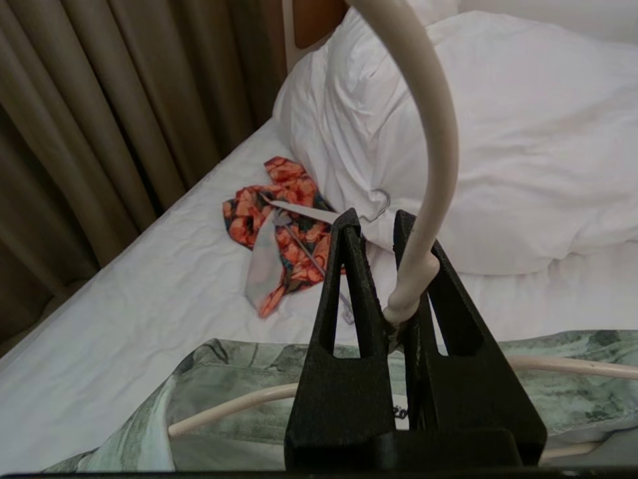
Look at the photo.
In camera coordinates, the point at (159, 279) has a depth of 104 cm.
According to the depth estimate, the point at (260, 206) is 111 cm from the camera.
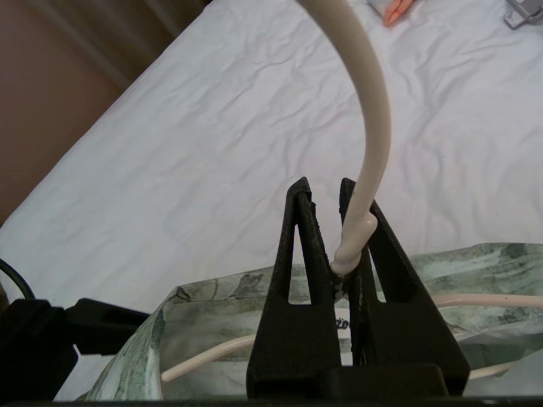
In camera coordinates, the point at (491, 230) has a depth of 39 cm.
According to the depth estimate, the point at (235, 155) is 59 cm from the camera.
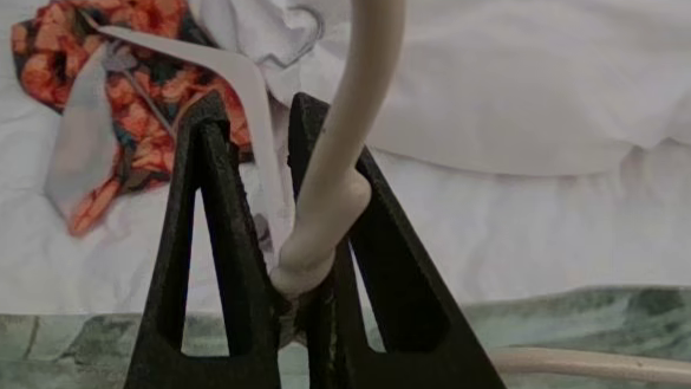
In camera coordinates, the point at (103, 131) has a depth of 90 cm.
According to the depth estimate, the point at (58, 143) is 90 cm from the camera.
